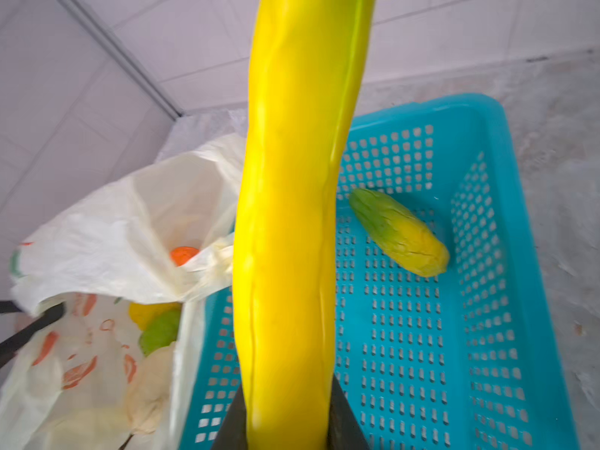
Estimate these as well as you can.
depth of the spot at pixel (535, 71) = 14 in
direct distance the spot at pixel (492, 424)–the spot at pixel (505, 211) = 6 in
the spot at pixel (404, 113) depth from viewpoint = 10 in
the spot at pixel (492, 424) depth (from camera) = 7 in
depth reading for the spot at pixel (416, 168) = 12 in
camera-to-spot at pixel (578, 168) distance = 11 in
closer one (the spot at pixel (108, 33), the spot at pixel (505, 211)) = the spot at pixel (505, 211)
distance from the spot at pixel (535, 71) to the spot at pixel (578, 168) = 6 in
